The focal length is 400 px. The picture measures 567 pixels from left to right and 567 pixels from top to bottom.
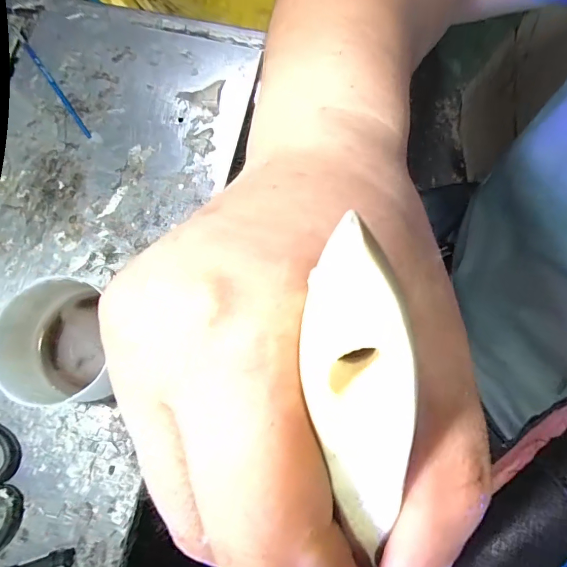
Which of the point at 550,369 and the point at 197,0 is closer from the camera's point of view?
the point at 550,369

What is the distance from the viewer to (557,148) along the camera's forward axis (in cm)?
23.8

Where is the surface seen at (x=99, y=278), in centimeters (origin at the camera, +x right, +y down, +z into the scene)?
(-16.0, -0.4, 35.1)

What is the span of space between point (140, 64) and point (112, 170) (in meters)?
0.116

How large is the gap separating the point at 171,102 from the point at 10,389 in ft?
0.933

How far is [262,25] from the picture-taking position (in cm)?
59.3

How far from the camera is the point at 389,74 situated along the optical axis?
127mm

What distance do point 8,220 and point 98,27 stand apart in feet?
0.716

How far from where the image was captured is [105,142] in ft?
1.255

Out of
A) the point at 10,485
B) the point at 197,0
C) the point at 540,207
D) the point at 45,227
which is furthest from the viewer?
the point at 197,0

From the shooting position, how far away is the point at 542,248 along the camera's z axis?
0.274 m

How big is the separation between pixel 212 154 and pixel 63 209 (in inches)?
5.73

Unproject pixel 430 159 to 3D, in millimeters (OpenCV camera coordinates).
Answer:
(410, -345, 1121)

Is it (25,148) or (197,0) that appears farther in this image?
(197,0)

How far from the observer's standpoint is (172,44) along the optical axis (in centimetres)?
40.4

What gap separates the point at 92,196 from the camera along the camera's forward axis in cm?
37.0

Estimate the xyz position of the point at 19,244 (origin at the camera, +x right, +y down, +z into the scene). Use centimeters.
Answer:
(-23.8, -3.5, 36.3)

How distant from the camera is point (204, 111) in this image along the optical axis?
389 mm

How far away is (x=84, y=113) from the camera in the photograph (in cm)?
39.0

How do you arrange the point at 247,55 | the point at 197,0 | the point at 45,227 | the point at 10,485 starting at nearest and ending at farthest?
the point at 10,485, the point at 45,227, the point at 247,55, the point at 197,0

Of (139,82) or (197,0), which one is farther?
(197,0)

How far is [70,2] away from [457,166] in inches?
38.89

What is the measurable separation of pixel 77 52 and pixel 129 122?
10.0cm
